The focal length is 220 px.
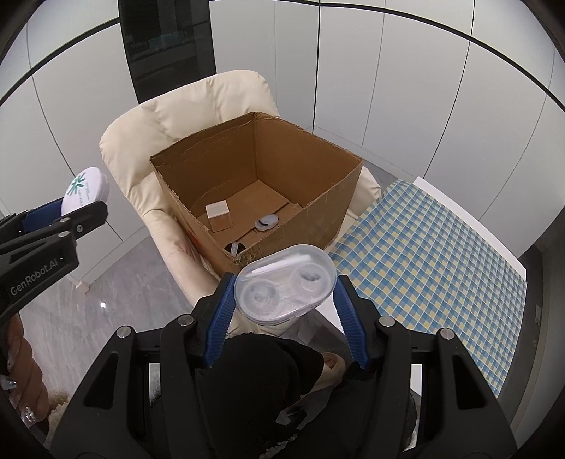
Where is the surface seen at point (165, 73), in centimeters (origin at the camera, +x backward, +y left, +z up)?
(-62.4, 47.6, 60.2)

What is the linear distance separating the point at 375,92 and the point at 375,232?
41.01 inches

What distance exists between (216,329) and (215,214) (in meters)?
0.423

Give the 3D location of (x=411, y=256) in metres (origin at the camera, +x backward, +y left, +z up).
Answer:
(-0.430, -0.288, -0.076)

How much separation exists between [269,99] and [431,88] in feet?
2.956

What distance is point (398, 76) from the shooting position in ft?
2.853

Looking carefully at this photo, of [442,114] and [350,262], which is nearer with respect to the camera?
[350,262]

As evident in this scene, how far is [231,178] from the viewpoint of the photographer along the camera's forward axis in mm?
568

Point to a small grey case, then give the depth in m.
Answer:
(266,223), 0.514 m

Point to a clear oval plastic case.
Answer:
(285, 284)

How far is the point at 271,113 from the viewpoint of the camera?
1.946 feet

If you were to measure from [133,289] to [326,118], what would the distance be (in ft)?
5.308

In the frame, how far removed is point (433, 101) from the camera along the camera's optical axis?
81.6cm

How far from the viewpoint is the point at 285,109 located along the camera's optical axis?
126.3 cm

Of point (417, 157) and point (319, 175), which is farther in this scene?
point (417, 157)

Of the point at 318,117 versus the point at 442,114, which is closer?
the point at 442,114

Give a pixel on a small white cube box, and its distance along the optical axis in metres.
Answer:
(218,213), 0.477 metres

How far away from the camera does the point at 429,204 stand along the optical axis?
1.736ft

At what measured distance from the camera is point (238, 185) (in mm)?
597

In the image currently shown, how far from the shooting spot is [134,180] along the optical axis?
0.405m
